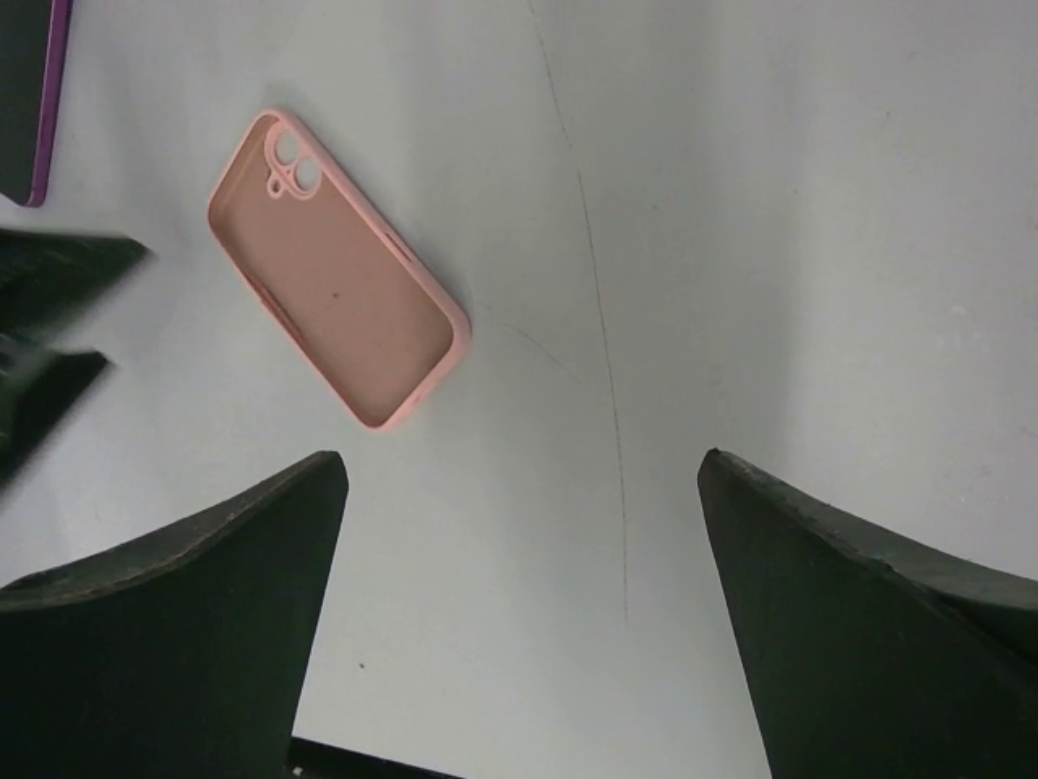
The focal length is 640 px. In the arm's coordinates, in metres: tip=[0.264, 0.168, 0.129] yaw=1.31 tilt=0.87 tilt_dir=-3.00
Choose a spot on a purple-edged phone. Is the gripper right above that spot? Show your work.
Purple-edged phone: at (30, 57)
Spot straight below the gripper: (650, 407)
Error right in the picture ≈ -0.354 m
Error up in the picture ≈ 0.188 m
Picture right, in the arm's axes = (cos(yaw), sin(yaw)) = (cos(1.31), sin(1.31)) = (0.258, 0.966)
Picture up, in the arm's axes = (-sin(yaw), cos(yaw)) = (-0.966, 0.258)
Move = error right × picture right + error up × picture up = -0.354 × (0.258, 0.966) + 0.188 × (-0.966, 0.258) = (-0.273, -0.293) m
New position = tip + move = (0.264, 0.168) + (-0.273, -0.293) = (-0.009, -0.125) m
Distance to move = √((-0.273)² + (-0.293)²) = 0.400 m
Lined up (within 0.02 m)? 0.400 ≥ 0.02, so no
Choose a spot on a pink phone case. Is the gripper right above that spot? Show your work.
Pink phone case: at (344, 284)
Spot straight below the gripper: (650, 407)
Error right in the picture ≈ -0.149 m
Error up in the picture ≈ 0.052 m
Picture right, in the arm's axes = (cos(yaw), sin(yaw)) = (cos(1.31), sin(1.31)) = (0.258, 0.966)
Picture up, in the arm's axes = (-sin(yaw), cos(yaw)) = (-0.966, 0.258)
Move = error right × picture right + error up × picture up = -0.149 × (0.258, 0.966) + 0.052 × (-0.966, 0.258) = (-0.089, -0.131) m
New position = tip + move = (0.264, 0.168) + (-0.089, -0.131) = (0.175, 0.037) m
Distance to move = √((-0.089)² + (-0.131)²) = 0.158 m
Lined up (within 0.02 m)? 0.158 ≥ 0.02, so no
